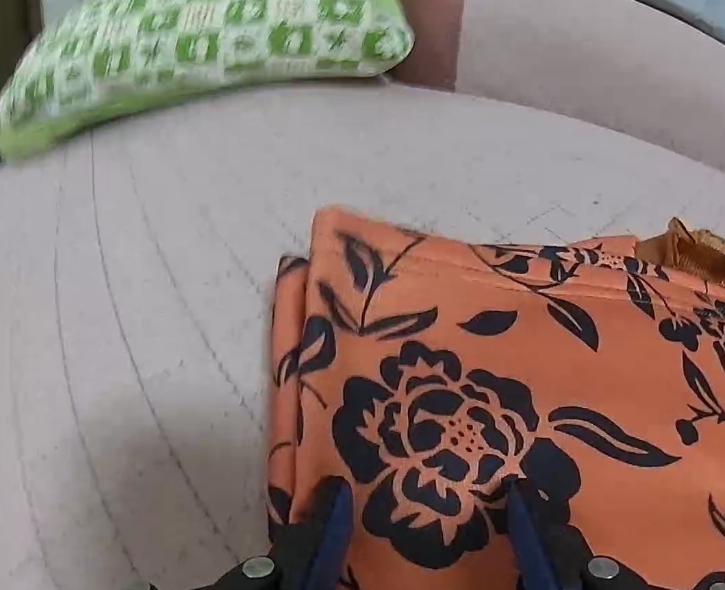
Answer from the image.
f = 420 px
distance from the surface at (462, 443) to the surface at (708, 97) = 0.694 meters
3D distance between the surface at (90, 453) and the surface at (198, 347) = 0.067 meters
the surface at (462, 443) distance to camera = 0.122 meters
farther item, the surface at (708, 97) vs the surface at (90, 453) = the surface at (708, 97)
